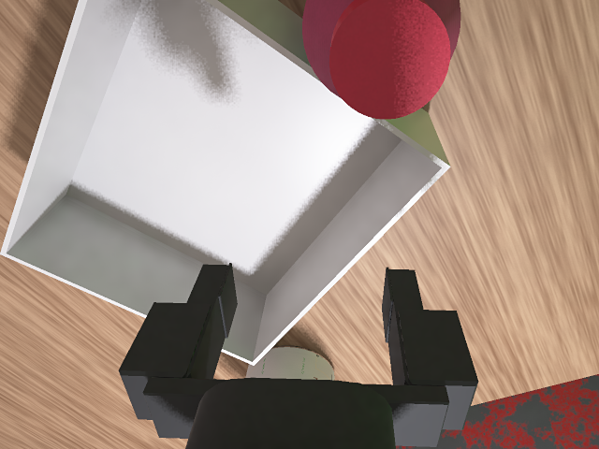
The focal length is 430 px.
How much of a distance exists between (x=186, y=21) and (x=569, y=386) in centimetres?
60.2

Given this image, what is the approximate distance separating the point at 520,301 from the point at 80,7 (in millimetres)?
309

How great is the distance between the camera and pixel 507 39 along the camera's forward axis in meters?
0.204

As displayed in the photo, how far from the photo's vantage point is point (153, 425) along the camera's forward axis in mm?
442

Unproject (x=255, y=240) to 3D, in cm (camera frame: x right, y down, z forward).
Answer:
(-2.9, 1.1, 28.8)

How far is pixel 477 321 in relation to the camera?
318 mm

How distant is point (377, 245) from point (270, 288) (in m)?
0.084

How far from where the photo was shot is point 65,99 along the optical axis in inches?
7.45

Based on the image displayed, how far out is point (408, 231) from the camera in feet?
0.904

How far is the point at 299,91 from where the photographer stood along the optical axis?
22.6cm

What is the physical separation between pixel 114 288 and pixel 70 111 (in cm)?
10.1

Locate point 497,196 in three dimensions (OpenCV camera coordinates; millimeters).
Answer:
(121, -17, 255)

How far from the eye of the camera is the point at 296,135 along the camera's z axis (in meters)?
0.241

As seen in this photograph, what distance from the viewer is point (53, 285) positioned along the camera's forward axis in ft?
1.097
